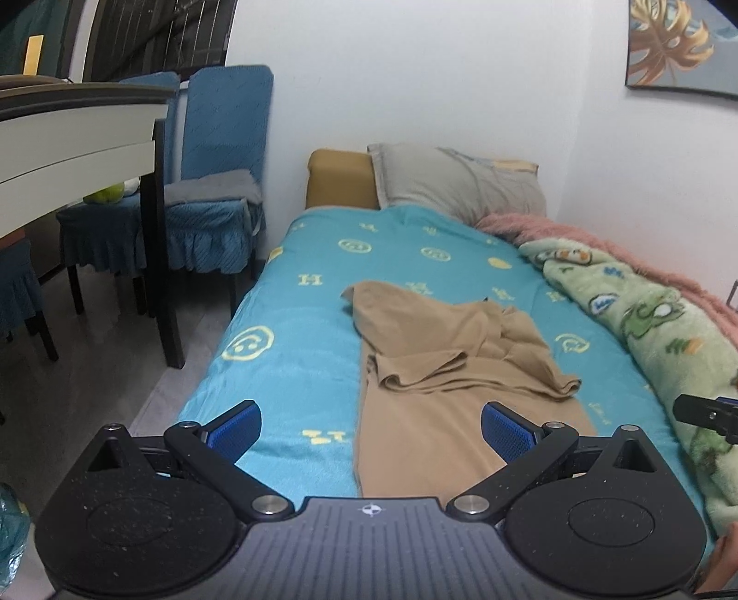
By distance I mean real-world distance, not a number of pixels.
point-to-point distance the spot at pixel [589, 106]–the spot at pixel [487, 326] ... 136.7 cm.
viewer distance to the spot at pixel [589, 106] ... 105.6 cm.
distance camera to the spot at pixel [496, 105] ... 112.8 cm.
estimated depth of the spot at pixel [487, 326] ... 46.9 cm.
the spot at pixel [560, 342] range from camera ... 58.8 cm.
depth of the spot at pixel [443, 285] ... 68.2 cm.
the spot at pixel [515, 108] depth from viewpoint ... 113.2 cm.
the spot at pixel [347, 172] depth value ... 113.1 cm.
